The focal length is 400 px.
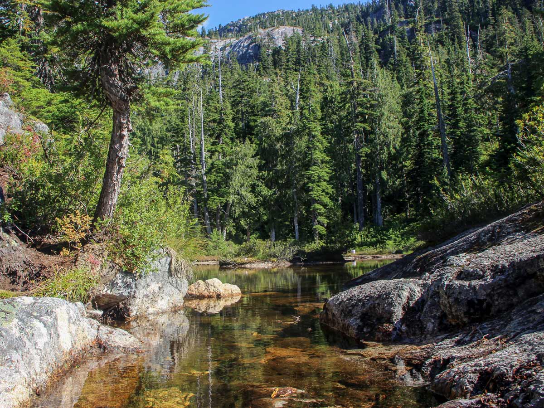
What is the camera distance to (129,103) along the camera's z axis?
37.3 ft

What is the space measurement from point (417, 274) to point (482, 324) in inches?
130

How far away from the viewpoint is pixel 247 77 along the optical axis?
65.4 meters

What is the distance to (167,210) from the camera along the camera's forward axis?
1311 centimetres

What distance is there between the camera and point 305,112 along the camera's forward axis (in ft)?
131

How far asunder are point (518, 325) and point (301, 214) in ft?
121

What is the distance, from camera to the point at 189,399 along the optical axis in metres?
5.09

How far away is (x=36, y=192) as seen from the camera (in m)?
11.1

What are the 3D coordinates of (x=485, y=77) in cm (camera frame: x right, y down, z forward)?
(2762, -1637, 5116)

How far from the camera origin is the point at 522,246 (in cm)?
654

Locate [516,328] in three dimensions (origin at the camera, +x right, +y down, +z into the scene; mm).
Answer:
(3077, 1571, 4980)

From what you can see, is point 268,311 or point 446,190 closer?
point 268,311

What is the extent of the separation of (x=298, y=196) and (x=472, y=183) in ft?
85.4

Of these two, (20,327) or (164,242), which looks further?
(164,242)

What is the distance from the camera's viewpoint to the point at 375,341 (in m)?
7.41

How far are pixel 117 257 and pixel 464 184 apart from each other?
44.0ft

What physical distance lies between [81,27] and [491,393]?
11.1 meters

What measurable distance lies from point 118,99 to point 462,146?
37807 mm

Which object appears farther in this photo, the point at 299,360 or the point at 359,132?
the point at 359,132

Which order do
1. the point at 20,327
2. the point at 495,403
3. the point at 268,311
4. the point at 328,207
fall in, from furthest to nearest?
1. the point at 328,207
2. the point at 268,311
3. the point at 20,327
4. the point at 495,403

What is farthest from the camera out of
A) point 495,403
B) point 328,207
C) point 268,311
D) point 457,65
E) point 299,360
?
point 457,65

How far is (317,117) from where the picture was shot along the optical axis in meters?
45.8

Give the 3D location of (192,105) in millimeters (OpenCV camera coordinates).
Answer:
(-10501, -12955, 52250)
